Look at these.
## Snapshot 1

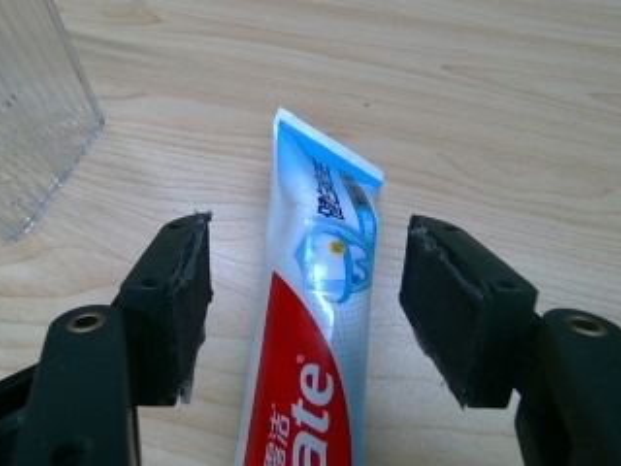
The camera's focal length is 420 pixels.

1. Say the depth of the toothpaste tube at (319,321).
It's roughly 12.8 centimetres from the lens.
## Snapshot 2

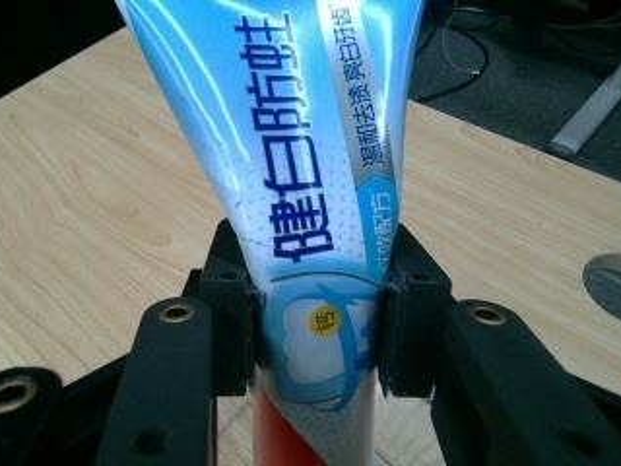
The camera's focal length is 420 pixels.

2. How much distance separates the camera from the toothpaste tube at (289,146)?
The camera is 8.0 centimetres from the toothpaste tube at (289,146).
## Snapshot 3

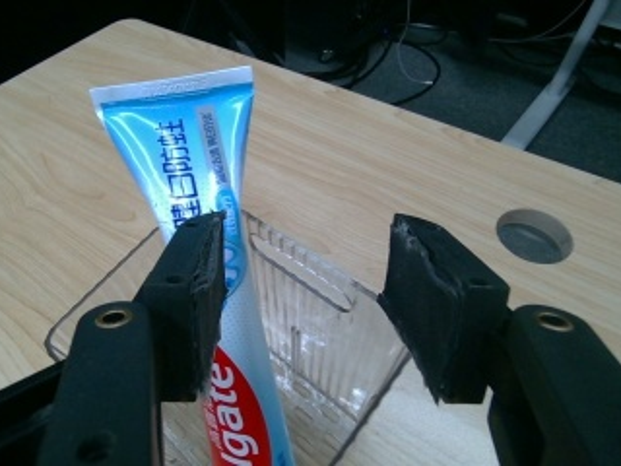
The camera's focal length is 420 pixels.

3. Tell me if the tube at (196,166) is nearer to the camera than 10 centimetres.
no
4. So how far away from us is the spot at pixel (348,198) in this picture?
The spot at pixel (348,198) sits about 33.4 centimetres away.
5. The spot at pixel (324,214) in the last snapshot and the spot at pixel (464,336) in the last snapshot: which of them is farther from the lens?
Looks like the spot at pixel (324,214) in the last snapshot.
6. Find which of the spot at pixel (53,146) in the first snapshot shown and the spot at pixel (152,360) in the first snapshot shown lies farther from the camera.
My answer is the spot at pixel (53,146) in the first snapshot shown.
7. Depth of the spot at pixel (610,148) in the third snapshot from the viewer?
Maybe 132.6 centimetres.
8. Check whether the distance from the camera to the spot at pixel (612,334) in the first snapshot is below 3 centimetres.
no
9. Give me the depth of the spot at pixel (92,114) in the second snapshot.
Somewhere near 39.2 centimetres.
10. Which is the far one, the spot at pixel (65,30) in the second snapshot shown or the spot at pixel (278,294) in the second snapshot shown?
The spot at pixel (65,30) in the second snapshot shown is more distant.
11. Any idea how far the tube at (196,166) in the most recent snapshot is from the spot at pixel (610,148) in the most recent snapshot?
Looks like 151.5 centimetres.
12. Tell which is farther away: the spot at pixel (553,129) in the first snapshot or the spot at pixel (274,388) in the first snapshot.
The more distant is the spot at pixel (553,129) in the first snapshot.
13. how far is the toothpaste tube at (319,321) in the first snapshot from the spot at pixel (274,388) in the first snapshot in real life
Roughly 2.4 centimetres.
